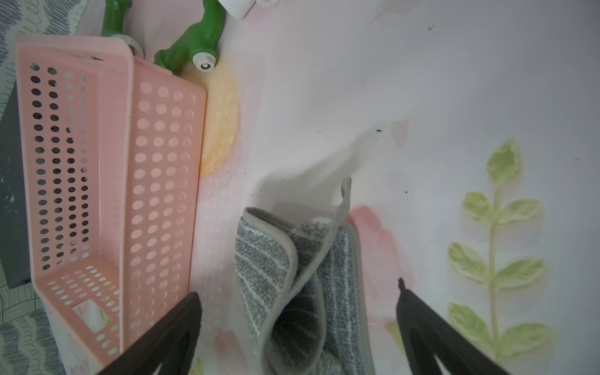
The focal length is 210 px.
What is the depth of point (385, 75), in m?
0.167
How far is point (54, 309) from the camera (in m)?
0.302
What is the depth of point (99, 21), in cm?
34.1
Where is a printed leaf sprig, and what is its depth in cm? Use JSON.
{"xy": [526, 336], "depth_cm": 14.5}
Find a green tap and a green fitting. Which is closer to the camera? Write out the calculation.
Green tap: pixel (194, 47), depth ≈ 21.7 cm
Green fitting: pixel (113, 18), depth ≈ 28.6 cm
Comparison: 21.7 < 28.6
Closer to the camera: green tap
